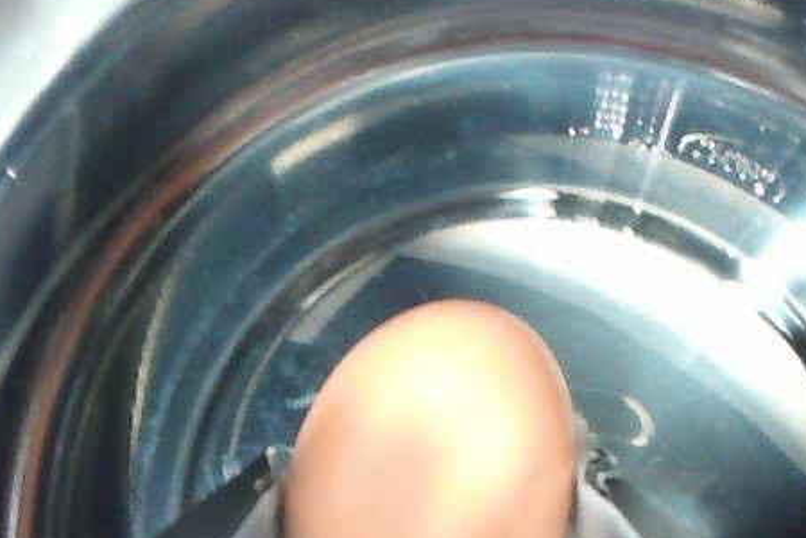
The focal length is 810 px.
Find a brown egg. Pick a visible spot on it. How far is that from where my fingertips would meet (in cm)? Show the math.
Where the fingertips would meet: pixel (427, 470), depth ≈ 13.4 cm
Brown egg: pixel (427, 501), depth ≈ 10.8 cm
Ahead = object depth − fingertip depth = 10.8 − 13.4 = -2.6 cm
Right of the fingertips ≈ 0.0 cm
Down from the fingertips ≈ -0.1 cm
Total distance = √(ahead² + right² + down²) = √((-2.6)² + 0.0² + (-0.1)²) = 2.6 cm
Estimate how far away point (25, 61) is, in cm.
11.2
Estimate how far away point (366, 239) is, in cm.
18.0
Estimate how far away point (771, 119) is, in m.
0.145
